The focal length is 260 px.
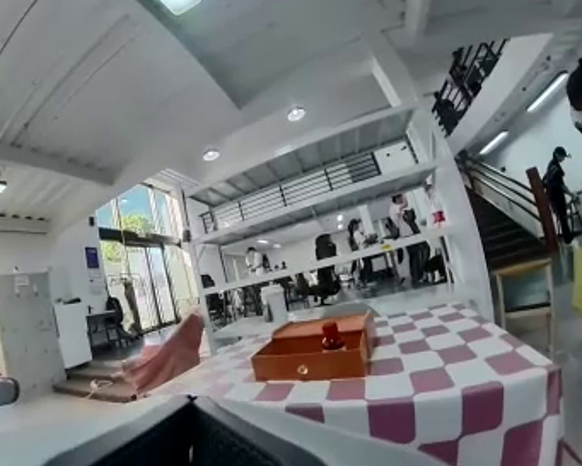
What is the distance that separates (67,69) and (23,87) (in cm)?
40.6

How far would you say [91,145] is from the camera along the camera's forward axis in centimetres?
222.8

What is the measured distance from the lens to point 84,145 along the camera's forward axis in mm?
2168

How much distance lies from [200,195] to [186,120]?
1069 mm

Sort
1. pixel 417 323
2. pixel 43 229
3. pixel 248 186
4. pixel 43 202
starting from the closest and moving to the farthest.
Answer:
pixel 417 323
pixel 248 186
pixel 43 202
pixel 43 229

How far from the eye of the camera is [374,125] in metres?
1.92

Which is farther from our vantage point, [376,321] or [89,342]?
[89,342]

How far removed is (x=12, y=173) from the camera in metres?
1.83

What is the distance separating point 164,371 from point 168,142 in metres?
2.44

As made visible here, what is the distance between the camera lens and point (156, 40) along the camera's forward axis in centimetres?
154.5

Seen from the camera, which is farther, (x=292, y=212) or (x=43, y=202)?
(x=43, y=202)

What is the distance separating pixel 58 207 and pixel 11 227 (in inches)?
34.03

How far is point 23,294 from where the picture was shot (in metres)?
2.16

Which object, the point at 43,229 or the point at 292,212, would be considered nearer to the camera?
the point at 292,212

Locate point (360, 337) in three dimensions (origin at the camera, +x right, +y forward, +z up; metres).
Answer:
(0.167, 0.576, -0.227)

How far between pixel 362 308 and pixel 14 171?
358.4 centimetres

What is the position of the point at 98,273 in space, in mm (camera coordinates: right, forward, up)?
(-3657, 3978, -725)

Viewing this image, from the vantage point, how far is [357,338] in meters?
0.58

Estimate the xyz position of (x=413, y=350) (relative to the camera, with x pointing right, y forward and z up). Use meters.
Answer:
(0.278, 0.539, -0.239)

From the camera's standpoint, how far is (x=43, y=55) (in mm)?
1100

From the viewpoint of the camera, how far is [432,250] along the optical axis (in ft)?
11.77

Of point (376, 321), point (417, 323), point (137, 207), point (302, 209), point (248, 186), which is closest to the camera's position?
point (417, 323)

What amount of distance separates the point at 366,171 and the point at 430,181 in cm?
533.6
